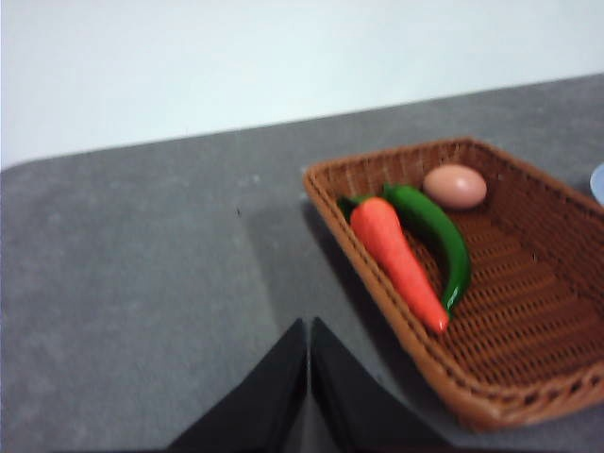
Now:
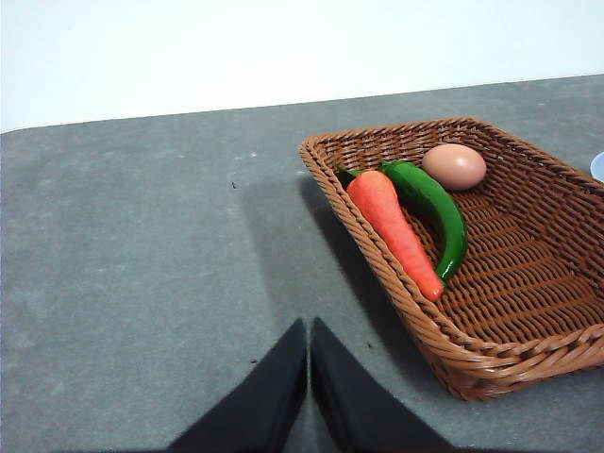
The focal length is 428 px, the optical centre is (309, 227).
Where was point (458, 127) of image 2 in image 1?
[456, 147]
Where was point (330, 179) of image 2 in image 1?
[333, 211]
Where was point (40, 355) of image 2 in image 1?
[61, 401]
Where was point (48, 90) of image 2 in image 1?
[53, 122]
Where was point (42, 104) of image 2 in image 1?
[48, 136]
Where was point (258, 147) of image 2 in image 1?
[261, 170]
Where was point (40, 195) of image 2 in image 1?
[50, 232]
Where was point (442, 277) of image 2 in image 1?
[447, 308]
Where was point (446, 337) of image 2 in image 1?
[454, 382]
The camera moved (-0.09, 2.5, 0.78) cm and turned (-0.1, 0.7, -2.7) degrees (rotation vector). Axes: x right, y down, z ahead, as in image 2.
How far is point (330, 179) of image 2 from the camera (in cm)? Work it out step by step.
Match in image 1: (333, 211)
Lens distortion: small
With the camera's turn undone = (333, 211) rotated by (0.1, -0.7, 2.7) degrees = (329, 211)
Parallax in y = 211 - 179 = 32 px
Pixels from centre = 211 - 227 = -16 px
Depth = (focal length · move down - pixels from centre · move ahead) / parallax = (428 · 2.5 - (-16) · 0.78) / 32 = (1070 - (-12.48)) / 32 = 1082.48 / 32 = 33.8 cm
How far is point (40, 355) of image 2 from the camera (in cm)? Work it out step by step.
Match in image 1: (61, 401)
Lens distortion: small
With the camera's turn undone = (61, 401) rotated by (0.1, -0.7, 2.7) degrees = (46, 389)
Parallax in y = 389 - 355 = 34 px
Pixels from centre = 389 - 227 = 162 px
Depth = (focal length · move down - pixels from centre · move ahead) / parallax = (428 · 2.5 - 162 · 0.78) / 34 = (1070 - 126.36) / 34 = 943.64 / 34 = 27.8 cm
